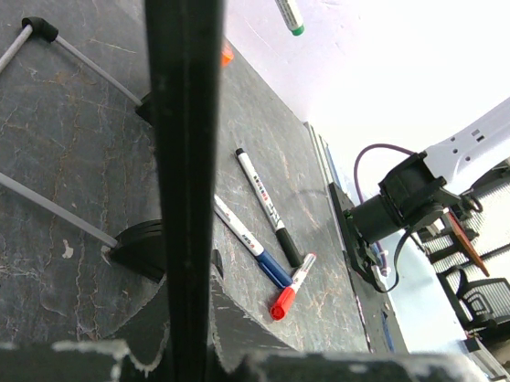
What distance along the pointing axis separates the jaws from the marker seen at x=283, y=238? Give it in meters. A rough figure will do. Around 0.16 m forward.
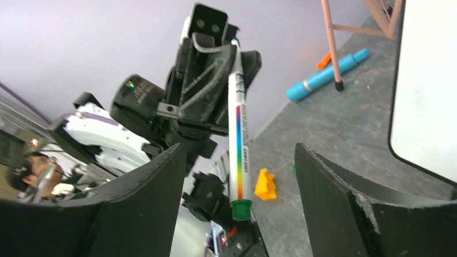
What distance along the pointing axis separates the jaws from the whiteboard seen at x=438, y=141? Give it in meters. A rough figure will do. Around 0.09 m forward.
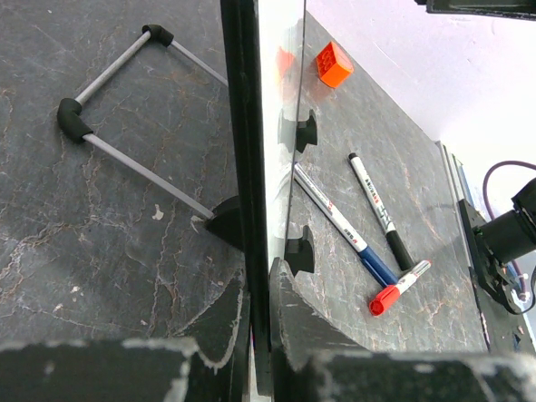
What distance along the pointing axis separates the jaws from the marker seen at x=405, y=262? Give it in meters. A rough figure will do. Around 0.13 m forward.
